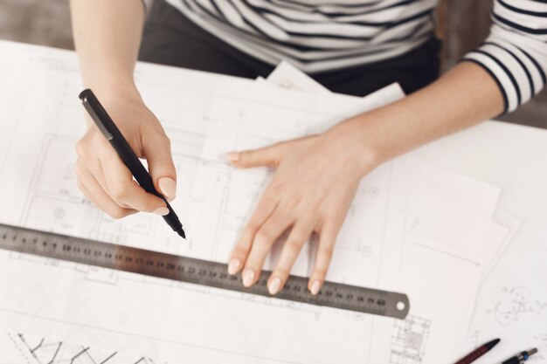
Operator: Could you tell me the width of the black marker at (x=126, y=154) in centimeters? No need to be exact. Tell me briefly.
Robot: That'd be about 1 cm.
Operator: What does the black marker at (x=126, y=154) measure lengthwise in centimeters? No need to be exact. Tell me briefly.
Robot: around 15 cm
